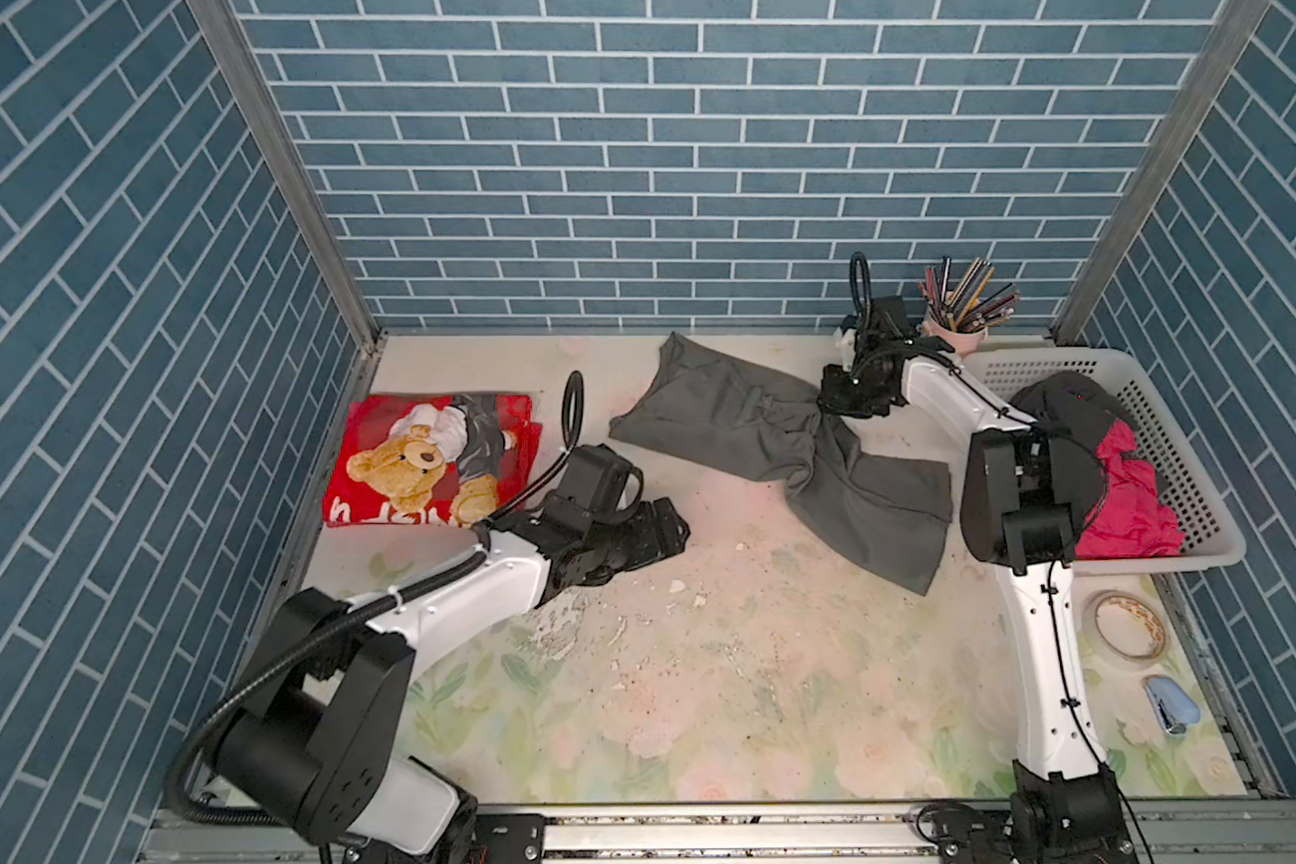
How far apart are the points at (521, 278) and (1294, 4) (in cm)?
105.1
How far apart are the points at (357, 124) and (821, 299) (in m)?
0.74
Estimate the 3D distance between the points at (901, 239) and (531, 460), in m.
0.65
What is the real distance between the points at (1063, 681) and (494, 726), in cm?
60.0
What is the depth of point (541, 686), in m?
0.86
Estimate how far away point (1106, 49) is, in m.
0.91
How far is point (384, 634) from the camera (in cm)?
47.0
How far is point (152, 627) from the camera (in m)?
0.77
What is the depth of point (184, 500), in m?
0.82
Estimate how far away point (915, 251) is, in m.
1.15
